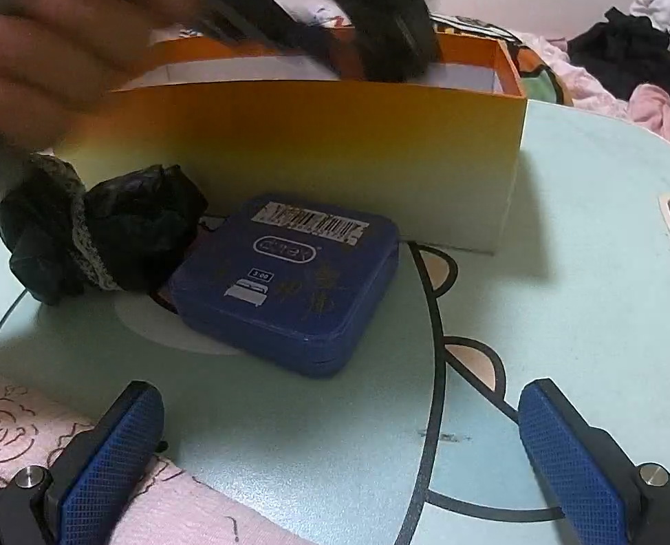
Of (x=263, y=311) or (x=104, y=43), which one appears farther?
(x=263, y=311)

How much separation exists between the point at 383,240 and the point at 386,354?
0.133 feet

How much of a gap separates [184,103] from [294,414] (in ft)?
0.419

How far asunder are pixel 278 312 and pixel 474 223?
0.088 meters

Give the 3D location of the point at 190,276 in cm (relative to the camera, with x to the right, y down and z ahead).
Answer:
(-5.0, 0.2, 14.2)

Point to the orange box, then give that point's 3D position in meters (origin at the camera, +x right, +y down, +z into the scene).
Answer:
(314,154), at (-0.008, -0.046, 0.163)

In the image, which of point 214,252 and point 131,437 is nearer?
point 131,437

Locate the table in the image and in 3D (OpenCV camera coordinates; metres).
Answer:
(651,347), at (0.121, 0.030, 0.129)

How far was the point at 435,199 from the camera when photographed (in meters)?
0.165

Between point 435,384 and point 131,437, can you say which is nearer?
point 131,437

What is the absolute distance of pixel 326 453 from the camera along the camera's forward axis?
116mm

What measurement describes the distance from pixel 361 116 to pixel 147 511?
5.50 inches

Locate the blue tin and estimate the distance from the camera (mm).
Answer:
(290,281), 139 mm

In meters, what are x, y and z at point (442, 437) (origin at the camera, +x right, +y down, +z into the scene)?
(0.032, 0.049, 0.117)

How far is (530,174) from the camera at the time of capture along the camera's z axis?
222mm

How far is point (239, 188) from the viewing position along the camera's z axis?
18.6 cm

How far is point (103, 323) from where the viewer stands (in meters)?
0.154

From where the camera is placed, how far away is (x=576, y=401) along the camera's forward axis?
0.394 feet

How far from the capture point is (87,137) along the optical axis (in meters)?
0.183

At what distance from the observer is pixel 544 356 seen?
13.5cm
